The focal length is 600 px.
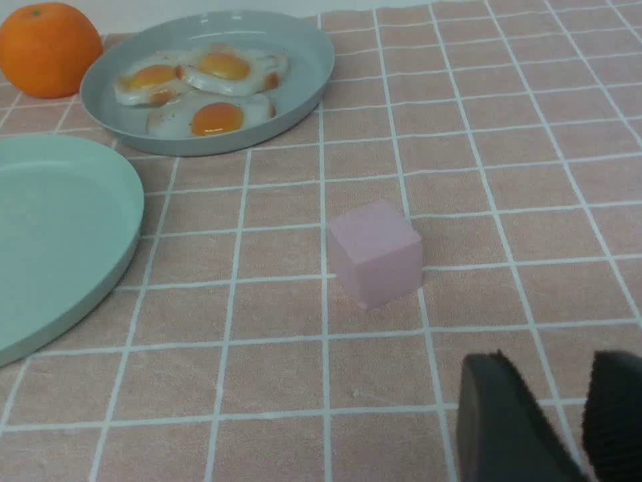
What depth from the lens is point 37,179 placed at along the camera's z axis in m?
0.448

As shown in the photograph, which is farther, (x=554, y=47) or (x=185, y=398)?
(x=554, y=47)

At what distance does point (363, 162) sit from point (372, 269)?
0.467ft

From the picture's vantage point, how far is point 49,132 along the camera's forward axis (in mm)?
513

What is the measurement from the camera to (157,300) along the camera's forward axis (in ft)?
1.184

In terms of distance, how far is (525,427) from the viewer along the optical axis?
8.9 centimetres

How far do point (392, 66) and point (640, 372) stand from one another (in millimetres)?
483

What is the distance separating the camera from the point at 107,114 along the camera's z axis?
19.99 inches

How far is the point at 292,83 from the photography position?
1.778 ft

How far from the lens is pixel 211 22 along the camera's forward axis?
0.608 metres

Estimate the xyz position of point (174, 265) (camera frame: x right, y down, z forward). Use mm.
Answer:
(-93, 16, 382)

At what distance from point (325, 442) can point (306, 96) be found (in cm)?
31.7

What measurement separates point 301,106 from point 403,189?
0.378 ft

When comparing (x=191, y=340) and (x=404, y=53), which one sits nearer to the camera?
(x=191, y=340)

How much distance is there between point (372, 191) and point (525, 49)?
0.239m

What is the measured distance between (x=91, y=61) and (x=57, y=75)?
0.113ft

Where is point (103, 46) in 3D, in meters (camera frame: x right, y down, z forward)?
(-0.225, -0.202, 0.624)

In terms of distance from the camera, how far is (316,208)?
41.9 centimetres

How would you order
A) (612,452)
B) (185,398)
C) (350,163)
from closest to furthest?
(612,452), (185,398), (350,163)

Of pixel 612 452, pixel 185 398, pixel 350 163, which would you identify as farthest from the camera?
pixel 350 163

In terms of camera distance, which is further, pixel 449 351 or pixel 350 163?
pixel 350 163

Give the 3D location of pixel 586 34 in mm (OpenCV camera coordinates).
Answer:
(243, -189, 570)

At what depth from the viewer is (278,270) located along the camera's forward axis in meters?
0.377
